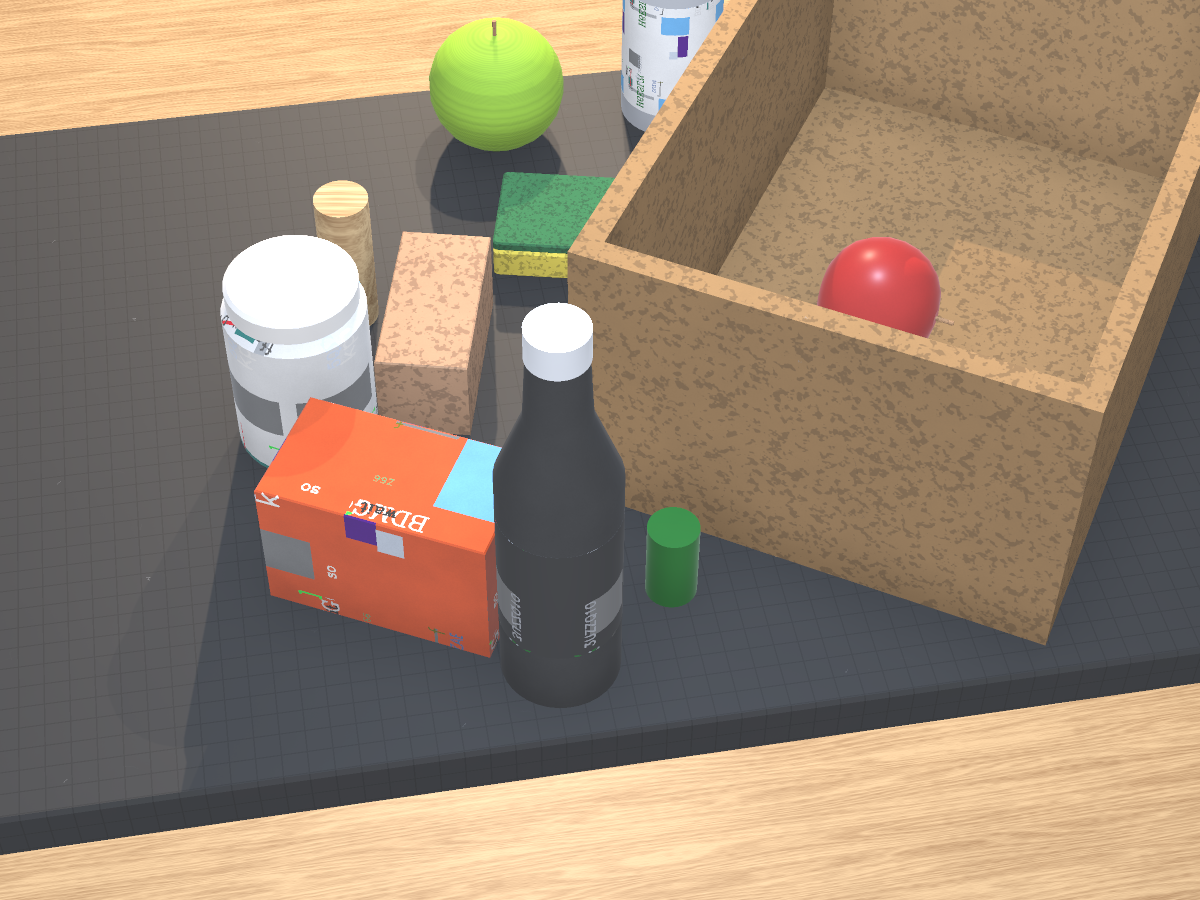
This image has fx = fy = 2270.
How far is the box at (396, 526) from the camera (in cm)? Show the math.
Actual size ≈ 12.2 cm
Edge pixels: (255, 489), (495, 552)
Size in the image = sqrt((495 - 255)^2 + (552 - 489)^2) = 248 px
Depth = focal length * actual size / size in the image = 2270 * 12.2 / 248 = 111.7 cm
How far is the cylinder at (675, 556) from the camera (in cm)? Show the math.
Actual size ≈ 2.6 cm
Edge pixels: (646, 555), (698, 558)
Size in the image = sqrt((698 - 646)^2 + (558 - 555)^2) = 52 px
Depth = focal length * actual size / size in the image = 2270 * 2.6 / 52 = 113.5 cm
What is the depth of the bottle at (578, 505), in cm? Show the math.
Actual size ≈ 5.8 cm
Edge pixels: (494, 505), (624, 505)
Size in the image = 624 - 494 = 130 px
Depth = focal length * actual size / size in the image = 2270 * 5.8 / 130 = 101.3 cm
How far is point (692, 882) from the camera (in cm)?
182.9
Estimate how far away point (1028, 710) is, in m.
1.945
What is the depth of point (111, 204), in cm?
134.7
